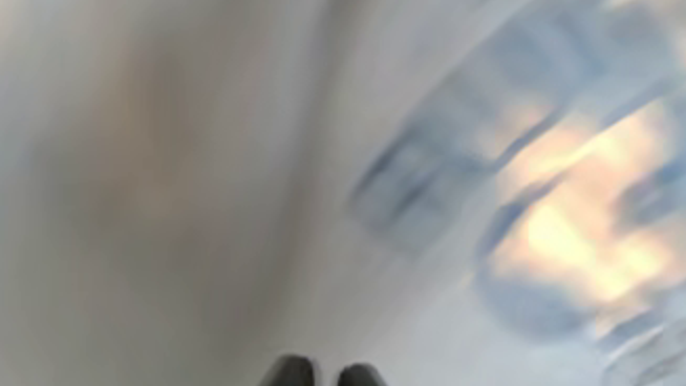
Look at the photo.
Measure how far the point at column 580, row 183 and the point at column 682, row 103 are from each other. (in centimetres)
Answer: It comes to 4.2cm.
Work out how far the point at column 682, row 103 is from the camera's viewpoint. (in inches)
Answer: Looks like 8.8in.
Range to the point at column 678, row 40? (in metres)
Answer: Somewhere near 0.219m.
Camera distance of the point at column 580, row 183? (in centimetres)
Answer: Roughly 22.9cm.
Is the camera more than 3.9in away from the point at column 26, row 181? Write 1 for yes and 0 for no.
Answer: 1
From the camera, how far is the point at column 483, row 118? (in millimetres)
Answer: 224mm, roughly.
